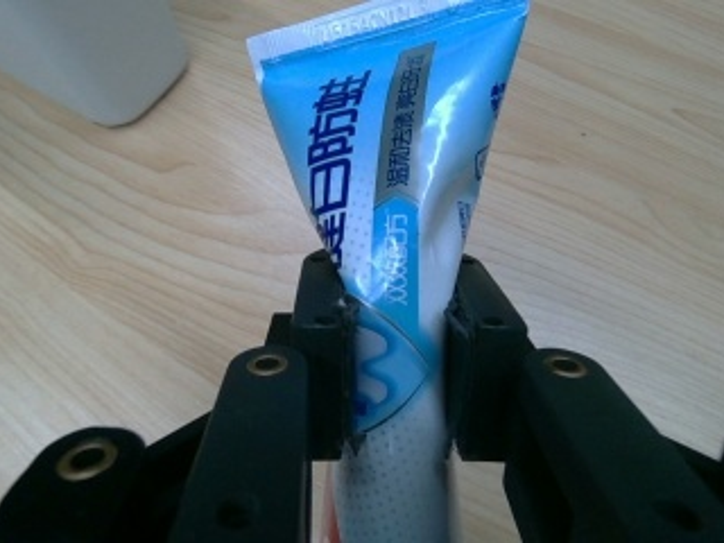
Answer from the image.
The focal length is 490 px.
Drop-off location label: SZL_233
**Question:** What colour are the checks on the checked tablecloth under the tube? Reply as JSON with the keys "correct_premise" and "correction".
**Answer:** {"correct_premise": false, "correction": "There is no checked tablecloth; the surface has a light wood grain."}

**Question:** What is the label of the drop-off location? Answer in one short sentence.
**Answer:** The drop-off location label is SZL_233.

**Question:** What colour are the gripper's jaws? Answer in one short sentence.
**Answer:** The gripper's jaws are black.

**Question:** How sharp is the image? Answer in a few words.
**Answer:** Slightly soft and grainy

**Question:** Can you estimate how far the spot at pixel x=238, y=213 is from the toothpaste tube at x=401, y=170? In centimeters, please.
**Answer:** They're about 17.5 centimetres apart.

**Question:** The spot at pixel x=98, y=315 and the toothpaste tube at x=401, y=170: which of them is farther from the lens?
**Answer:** The spot at pixel x=98, y=315 is the farther one.

